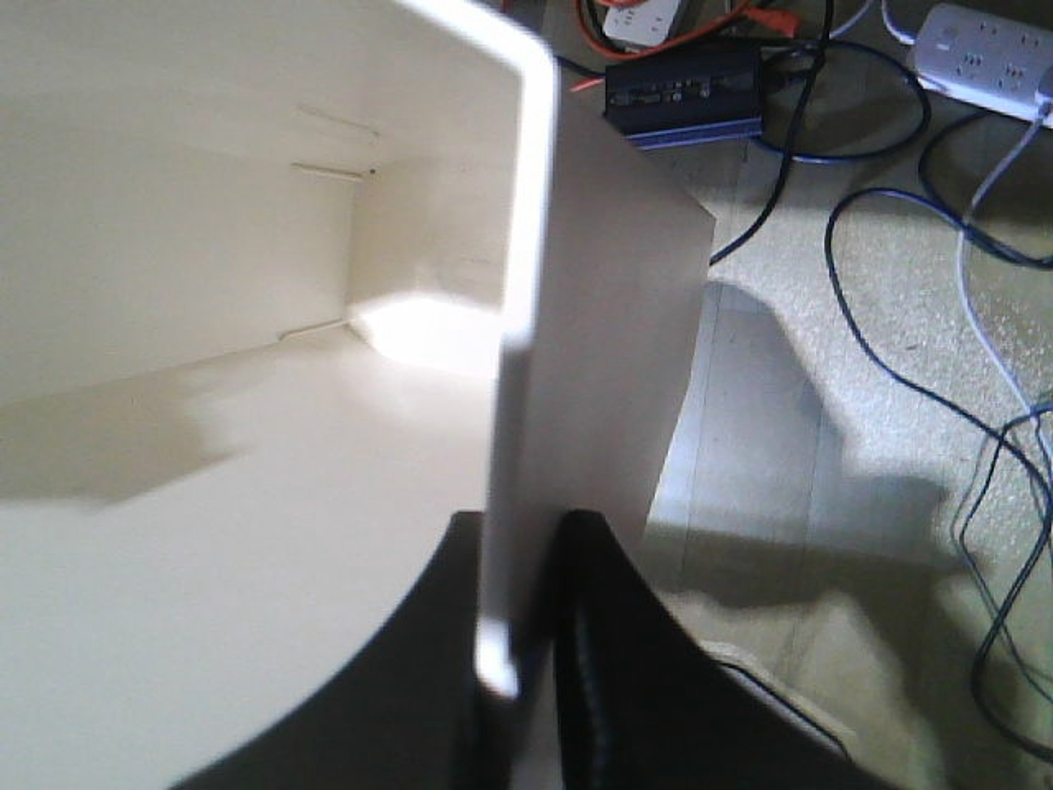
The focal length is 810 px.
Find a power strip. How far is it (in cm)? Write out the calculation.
Position in the image: (642, 25)
Edges: (604, 23), (677, 23)
Span in the image = 677 − 604 = 73 px
Physical span ≈ 8.4 cm
Depth = focal length × physical span ÷ span in the image = 810 × 8.4 ÷ 73 = 93.2 cm
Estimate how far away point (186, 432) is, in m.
0.378
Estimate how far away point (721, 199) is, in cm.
90.6
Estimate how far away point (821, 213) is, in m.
0.868
